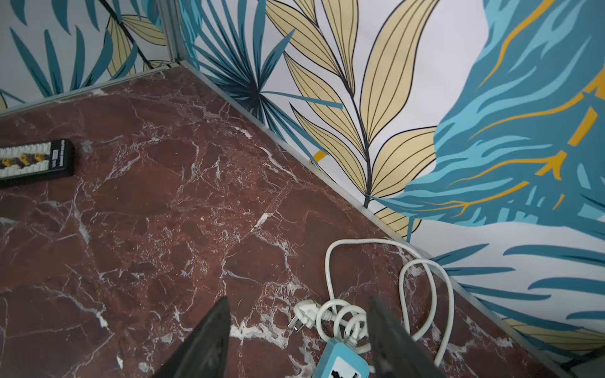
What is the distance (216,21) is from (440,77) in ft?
1.577

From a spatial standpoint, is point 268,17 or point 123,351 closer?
point 123,351

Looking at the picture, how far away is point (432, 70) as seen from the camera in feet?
0.964

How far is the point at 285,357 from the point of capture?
0.955ft

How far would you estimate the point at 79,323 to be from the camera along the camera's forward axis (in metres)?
0.262

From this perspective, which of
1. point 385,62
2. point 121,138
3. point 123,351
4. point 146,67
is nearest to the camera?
point 123,351

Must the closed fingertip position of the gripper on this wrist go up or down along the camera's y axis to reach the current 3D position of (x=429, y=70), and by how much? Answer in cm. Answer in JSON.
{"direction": "up", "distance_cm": 20.1}

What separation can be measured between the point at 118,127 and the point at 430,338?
0.682 metres

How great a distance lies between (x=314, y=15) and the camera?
1.148 feet

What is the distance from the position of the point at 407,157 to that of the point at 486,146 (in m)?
0.105

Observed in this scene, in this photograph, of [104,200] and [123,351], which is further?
[104,200]

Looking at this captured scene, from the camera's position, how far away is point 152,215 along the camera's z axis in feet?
1.154

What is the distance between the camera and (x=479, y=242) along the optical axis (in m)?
0.374

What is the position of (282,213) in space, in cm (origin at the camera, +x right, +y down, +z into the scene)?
(-2.9, 4.9, 41.1)

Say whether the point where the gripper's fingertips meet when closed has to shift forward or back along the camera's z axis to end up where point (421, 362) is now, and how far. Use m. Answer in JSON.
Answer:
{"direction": "back", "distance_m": 0.035}

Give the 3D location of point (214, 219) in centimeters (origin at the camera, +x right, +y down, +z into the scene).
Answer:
(-14.6, 5.5, 37.3)

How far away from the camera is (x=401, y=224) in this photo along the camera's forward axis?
1.490 feet

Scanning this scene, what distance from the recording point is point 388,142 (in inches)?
15.13

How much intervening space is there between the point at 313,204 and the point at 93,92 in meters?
0.531

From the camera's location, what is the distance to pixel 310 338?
310 mm

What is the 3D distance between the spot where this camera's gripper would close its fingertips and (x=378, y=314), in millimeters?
34

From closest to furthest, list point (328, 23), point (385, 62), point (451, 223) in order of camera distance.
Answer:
point (385, 62)
point (328, 23)
point (451, 223)

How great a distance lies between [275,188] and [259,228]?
0.089 m

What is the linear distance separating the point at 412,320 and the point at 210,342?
0.395 meters

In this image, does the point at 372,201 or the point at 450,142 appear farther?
the point at 372,201

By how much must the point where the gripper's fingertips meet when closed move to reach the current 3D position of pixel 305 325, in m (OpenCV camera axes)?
(0.011, 0.144, 0.222)

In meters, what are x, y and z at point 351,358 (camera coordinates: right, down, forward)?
(0.066, 0.196, 0.257)
